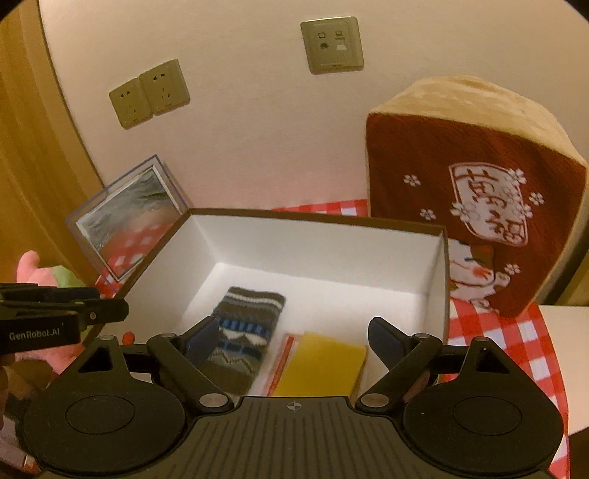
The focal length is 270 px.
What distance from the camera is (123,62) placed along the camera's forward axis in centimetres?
34.1

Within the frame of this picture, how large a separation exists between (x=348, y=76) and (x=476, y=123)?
0.847ft

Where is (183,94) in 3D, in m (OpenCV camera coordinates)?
(-0.191, -0.278, 0.393)

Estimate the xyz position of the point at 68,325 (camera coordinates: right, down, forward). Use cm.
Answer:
(-13.9, 4.4, 12.5)

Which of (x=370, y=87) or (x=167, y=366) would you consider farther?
(x=370, y=87)

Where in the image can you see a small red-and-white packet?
[284, 354]

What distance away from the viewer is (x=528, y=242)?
0.194 meters

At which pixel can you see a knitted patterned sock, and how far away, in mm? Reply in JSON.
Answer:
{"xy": [247, 332], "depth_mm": 321}

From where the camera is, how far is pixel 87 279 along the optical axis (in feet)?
1.569

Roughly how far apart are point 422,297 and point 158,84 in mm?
542

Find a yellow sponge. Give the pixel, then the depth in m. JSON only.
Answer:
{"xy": [324, 365], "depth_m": 0.258}

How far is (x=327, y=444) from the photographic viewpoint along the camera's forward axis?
0.144ft

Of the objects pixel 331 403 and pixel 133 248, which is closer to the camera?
pixel 331 403

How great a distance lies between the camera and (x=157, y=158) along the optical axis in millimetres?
461

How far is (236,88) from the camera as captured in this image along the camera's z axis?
0.387 m

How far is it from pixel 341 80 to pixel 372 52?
71 millimetres

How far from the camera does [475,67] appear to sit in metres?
0.295

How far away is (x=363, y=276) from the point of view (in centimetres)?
34.4

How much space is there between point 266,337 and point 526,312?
0.347m

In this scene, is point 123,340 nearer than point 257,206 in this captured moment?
Yes
